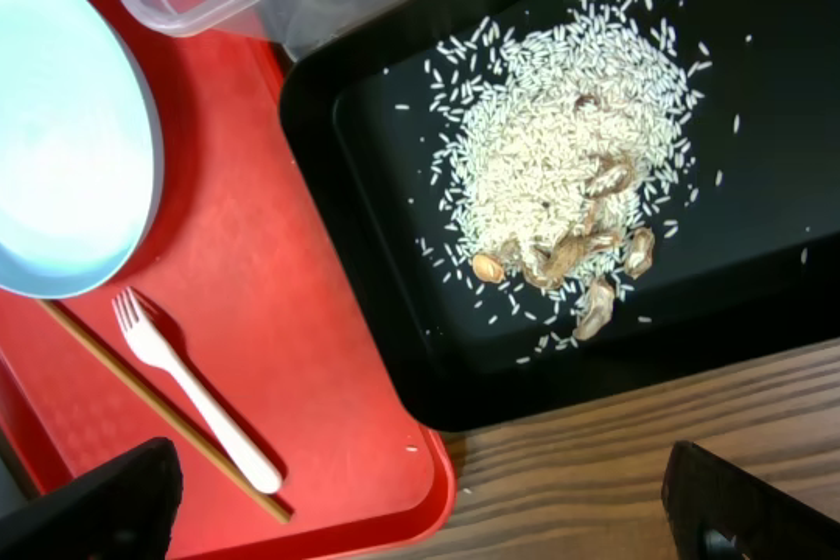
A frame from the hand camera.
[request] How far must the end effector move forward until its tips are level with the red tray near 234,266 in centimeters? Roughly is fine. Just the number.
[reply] 20
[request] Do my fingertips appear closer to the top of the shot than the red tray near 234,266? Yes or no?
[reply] No.
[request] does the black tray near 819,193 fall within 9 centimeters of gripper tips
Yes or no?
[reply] No.
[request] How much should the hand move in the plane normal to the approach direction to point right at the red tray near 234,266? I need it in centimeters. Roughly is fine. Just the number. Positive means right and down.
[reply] -11, 4
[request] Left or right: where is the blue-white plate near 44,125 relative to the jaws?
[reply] left
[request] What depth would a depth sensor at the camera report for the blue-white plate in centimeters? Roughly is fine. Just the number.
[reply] 29
